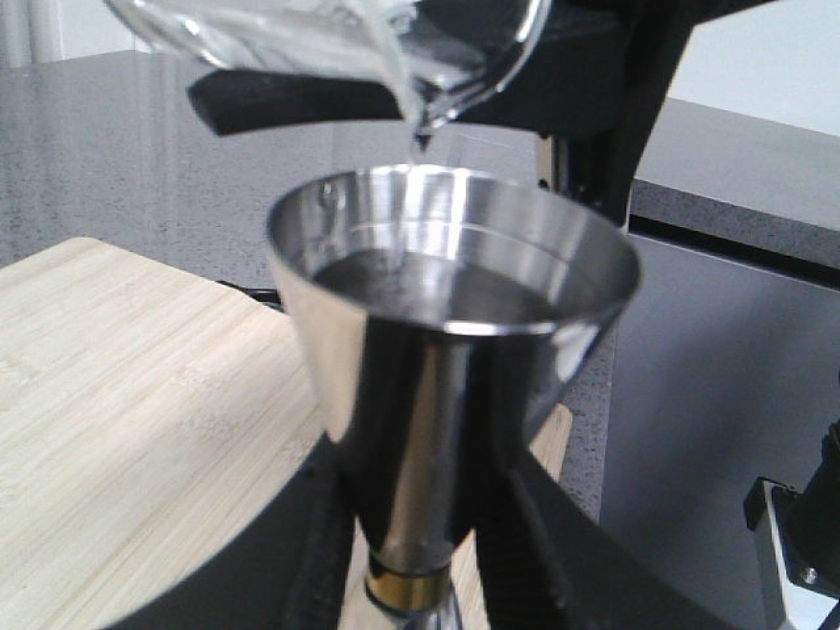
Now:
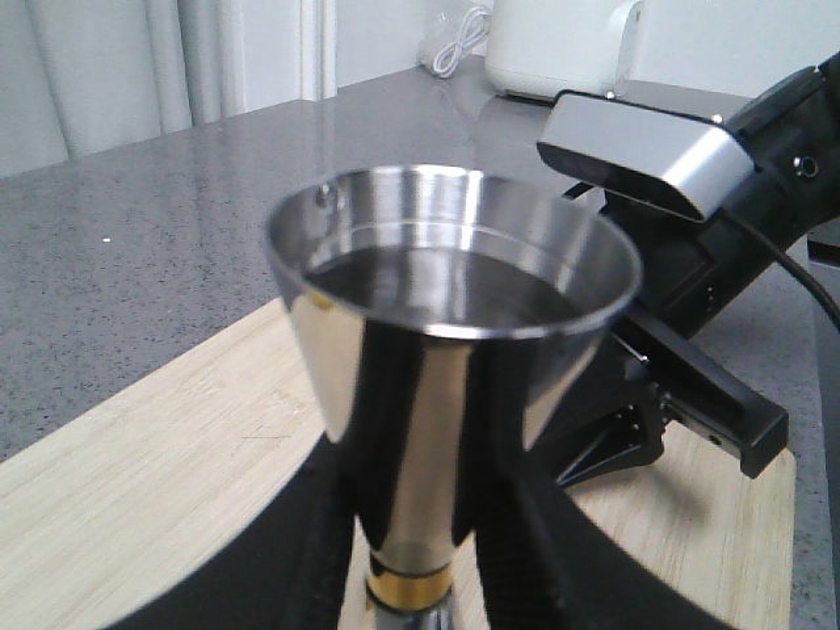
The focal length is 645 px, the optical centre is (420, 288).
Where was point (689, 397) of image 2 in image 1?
hidden
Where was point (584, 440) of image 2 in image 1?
hidden
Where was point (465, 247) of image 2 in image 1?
moved
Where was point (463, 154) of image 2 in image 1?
hidden
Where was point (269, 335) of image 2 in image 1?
[17, 297]
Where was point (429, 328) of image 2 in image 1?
moved
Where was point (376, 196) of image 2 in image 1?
moved
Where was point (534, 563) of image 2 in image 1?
on the gripper
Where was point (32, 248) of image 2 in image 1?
out of view
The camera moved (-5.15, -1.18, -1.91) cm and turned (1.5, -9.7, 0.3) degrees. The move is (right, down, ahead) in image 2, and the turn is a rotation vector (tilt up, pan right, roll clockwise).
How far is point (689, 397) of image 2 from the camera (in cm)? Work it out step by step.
Same point in image 1: hidden, so can't triangulate
Depth by eye: about 22.7 cm
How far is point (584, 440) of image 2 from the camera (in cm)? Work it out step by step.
Same point in image 1: hidden, so can't triangulate
Depth by eye: about 24.6 cm
